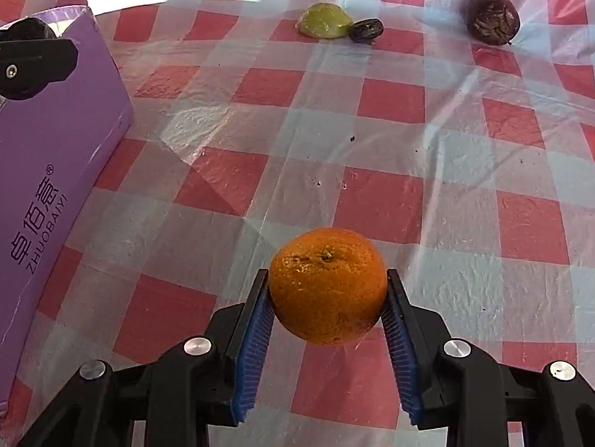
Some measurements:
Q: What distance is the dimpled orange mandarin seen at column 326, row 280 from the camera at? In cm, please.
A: Approximately 9.4 centimeters.
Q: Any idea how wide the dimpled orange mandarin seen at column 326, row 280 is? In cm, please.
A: 3.4 centimeters or so.
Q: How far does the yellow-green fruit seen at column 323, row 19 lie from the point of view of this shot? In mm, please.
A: Roughly 354 millimeters from the viewpoint.
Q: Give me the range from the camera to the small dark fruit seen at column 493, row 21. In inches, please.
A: Roughly 13.2 inches from the viewpoint.
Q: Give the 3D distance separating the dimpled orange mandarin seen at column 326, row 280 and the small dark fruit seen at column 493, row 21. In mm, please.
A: 373 millimeters
